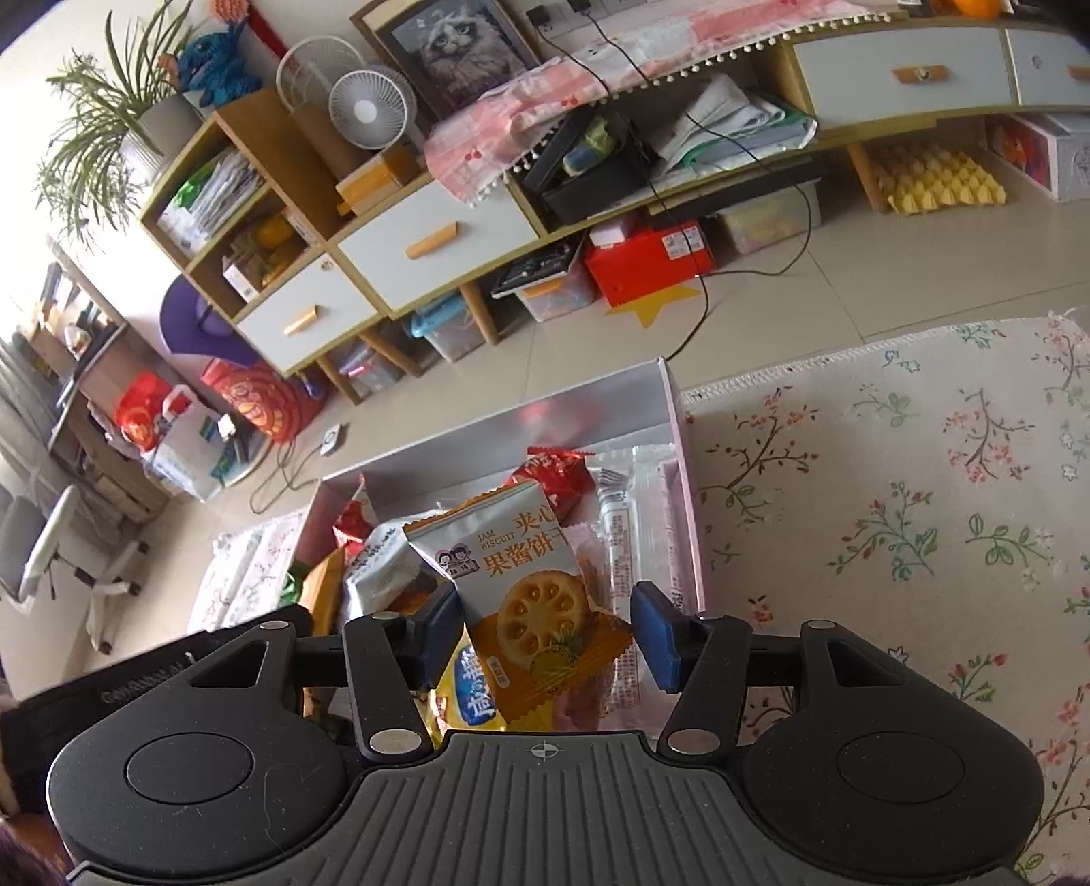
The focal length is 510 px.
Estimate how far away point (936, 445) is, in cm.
18.5
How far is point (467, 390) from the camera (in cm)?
104.6
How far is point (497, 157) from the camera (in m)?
0.73
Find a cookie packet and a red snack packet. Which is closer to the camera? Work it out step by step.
Cookie packet: at (539, 635), depth ~ 11.9 cm
Red snack packet: at (562, 471), depth ~ 25.6 cm
Depths: 11.9 < 25.6
Closer: cookie packet
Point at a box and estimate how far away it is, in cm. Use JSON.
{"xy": [648, 262], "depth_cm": 86.9}
